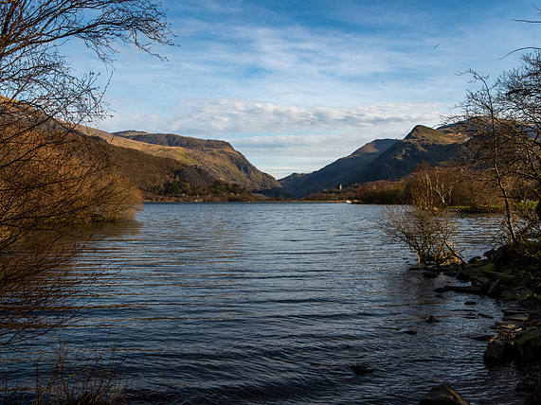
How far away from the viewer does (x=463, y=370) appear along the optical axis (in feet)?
29.5

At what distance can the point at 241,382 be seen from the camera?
877 centimetres

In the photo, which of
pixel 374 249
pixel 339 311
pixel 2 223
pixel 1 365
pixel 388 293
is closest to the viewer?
pixel 2 223

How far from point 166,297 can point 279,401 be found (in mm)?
10132

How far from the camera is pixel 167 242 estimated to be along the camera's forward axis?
38.8 meters

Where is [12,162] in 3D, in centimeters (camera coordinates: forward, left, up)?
(607, 409, 64)

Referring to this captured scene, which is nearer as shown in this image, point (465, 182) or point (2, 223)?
point (2, 223)

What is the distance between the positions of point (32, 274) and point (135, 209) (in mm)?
62275

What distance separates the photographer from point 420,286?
61.8ft

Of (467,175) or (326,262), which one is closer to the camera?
(467,175)

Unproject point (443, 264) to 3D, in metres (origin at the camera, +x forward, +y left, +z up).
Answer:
(23.46, -10.98, -3.93)

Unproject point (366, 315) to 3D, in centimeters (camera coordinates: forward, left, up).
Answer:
(1395, -359, -424)

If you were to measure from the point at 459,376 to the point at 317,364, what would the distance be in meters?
3.34

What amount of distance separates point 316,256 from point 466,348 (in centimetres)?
1910

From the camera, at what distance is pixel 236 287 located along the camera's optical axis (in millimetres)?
18817

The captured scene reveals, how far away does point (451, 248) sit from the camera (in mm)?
23171

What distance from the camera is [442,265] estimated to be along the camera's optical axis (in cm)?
2332

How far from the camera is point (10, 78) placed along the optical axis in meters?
6.29

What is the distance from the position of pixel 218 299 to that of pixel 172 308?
2081mm

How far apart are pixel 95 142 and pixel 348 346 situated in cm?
853

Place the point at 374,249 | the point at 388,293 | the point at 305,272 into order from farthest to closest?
the point at 374,249 > the point at 305,272 > the point at 388,293

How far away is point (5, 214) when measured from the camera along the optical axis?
19.8 feet
